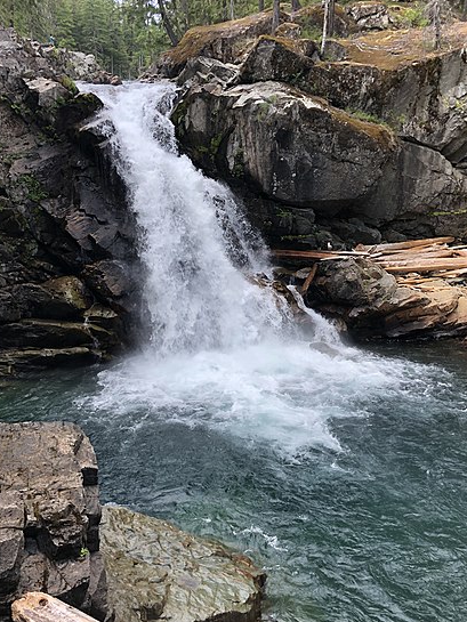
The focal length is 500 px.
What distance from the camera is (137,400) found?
13.1 m

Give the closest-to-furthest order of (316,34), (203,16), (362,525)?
(362,525), (316,34), (203,16)

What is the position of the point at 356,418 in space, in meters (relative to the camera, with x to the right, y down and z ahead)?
(2.89, 2.51, 11.74)

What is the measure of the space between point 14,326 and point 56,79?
30.6 ft

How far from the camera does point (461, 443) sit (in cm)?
1060

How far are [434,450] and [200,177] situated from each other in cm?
1270

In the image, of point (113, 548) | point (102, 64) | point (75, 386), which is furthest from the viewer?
point (102, 64)

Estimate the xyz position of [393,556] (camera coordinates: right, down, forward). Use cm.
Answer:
(239, 366, 750)

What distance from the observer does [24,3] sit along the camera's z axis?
4631 cm

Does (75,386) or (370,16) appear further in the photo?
(370,16)

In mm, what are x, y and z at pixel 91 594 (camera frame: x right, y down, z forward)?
(-1400, 2802, 5029)

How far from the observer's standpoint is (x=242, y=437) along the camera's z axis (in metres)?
11.0

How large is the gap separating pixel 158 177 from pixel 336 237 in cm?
736

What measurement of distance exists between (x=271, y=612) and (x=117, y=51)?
232 ft

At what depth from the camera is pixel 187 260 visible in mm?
17549

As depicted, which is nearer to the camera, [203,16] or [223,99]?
[223,99]

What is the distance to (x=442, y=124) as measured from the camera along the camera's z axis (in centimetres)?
2006

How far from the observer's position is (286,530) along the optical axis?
8.12m

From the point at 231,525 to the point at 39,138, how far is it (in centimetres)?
1476

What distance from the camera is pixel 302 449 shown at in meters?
10.5

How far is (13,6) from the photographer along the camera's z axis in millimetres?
43652

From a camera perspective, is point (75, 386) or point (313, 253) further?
point (313, 253)

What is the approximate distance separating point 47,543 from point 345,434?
740 cm
